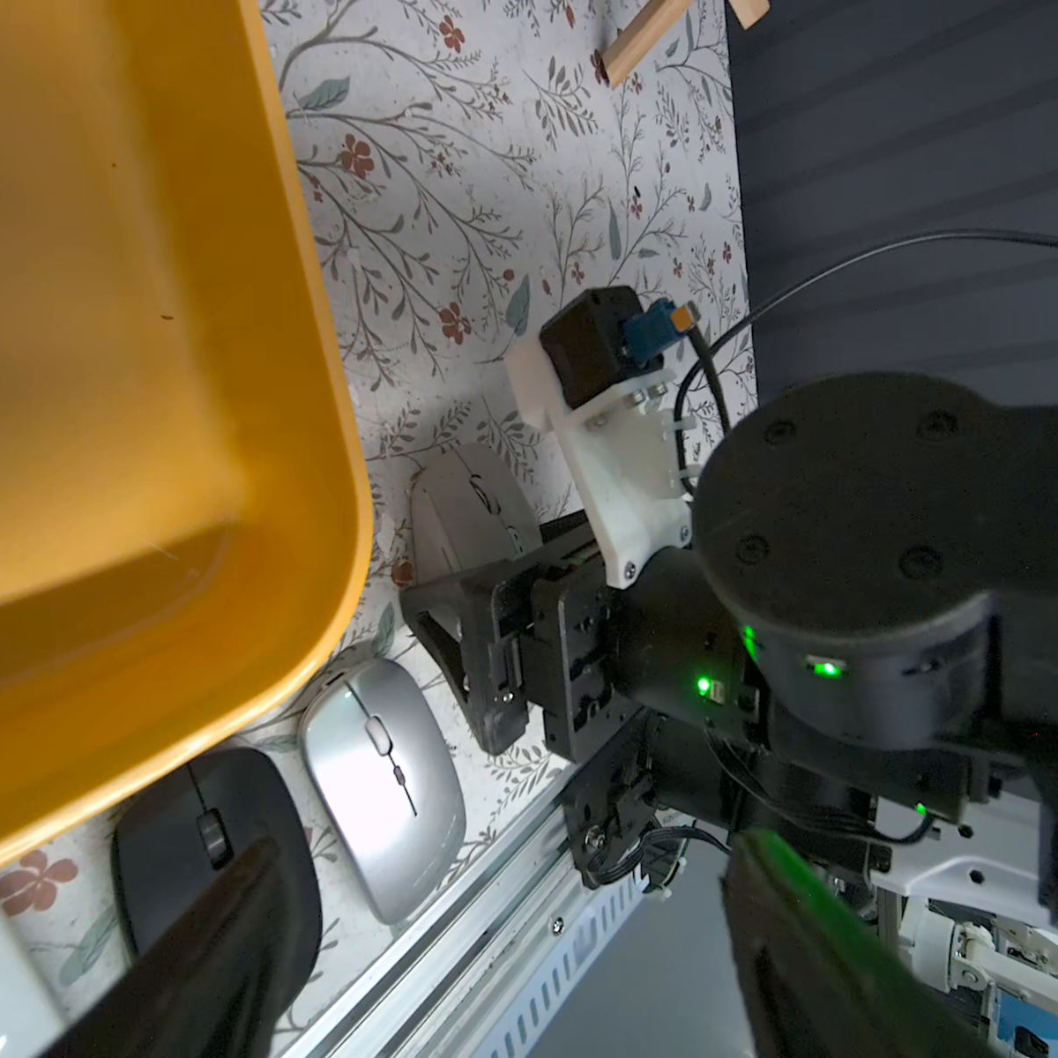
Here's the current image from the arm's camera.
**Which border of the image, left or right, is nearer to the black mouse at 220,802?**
left

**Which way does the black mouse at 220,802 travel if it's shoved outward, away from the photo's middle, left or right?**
left

